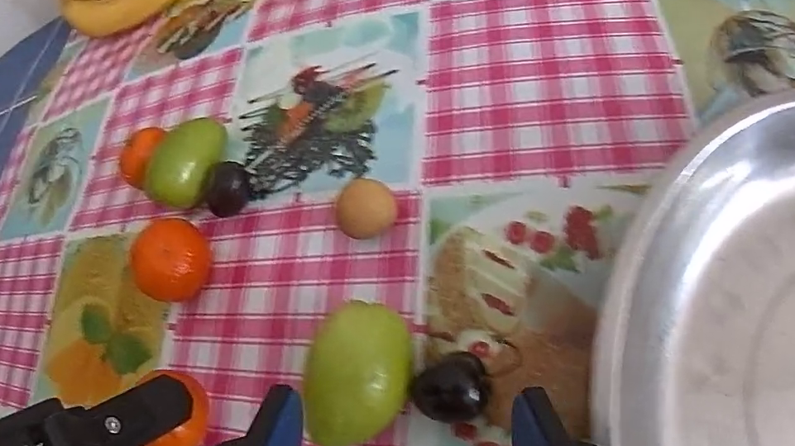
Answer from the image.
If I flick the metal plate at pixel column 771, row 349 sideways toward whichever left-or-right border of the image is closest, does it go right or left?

Right

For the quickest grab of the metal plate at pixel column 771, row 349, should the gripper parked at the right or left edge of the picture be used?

Right

